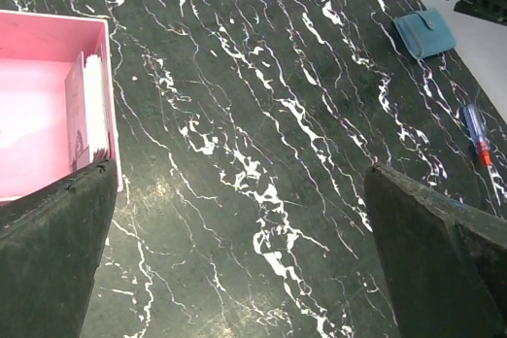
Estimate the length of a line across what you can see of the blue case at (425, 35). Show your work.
Actual size ≈ 7.4 cm
Edges: (417, 11), (432, 54)
Apparent size = √((432 - 417)² + (54 - 11)²) = 46 px
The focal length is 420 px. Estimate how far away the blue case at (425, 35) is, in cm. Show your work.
Depth = focal length × actual size / apparent size = 420 × 7.4 / 46 = 67.6 cm
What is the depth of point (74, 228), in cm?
11.5
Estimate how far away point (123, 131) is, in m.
0.401
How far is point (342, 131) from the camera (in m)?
0.532
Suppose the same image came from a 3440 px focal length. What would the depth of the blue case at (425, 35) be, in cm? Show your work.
Depth = focal length × actual size / apparent size = 3440 × 7.4 / 46 = 553.4 cm
